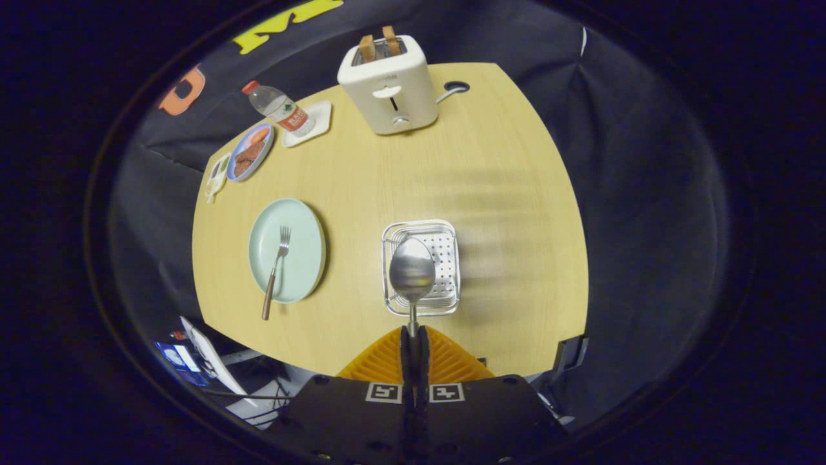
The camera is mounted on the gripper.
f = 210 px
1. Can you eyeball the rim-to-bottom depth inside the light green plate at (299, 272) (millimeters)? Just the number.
21
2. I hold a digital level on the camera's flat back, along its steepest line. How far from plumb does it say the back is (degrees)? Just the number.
77
